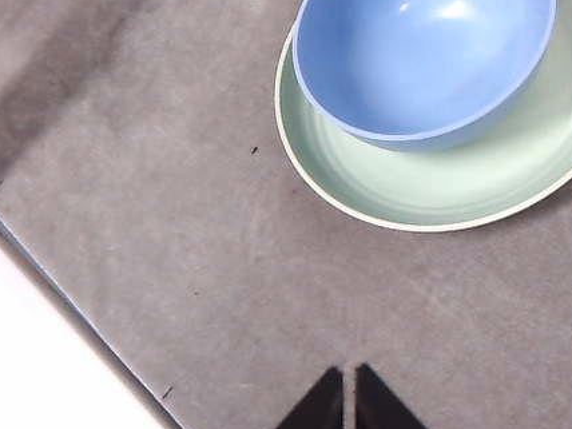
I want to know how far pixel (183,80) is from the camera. 437 millimetres.
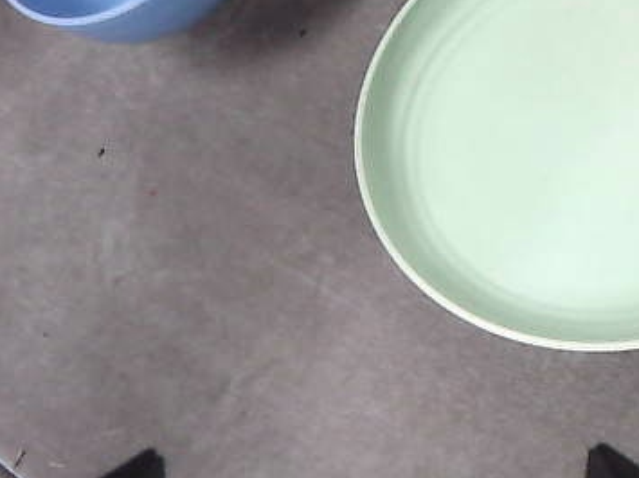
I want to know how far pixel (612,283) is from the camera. 311 millimetres.
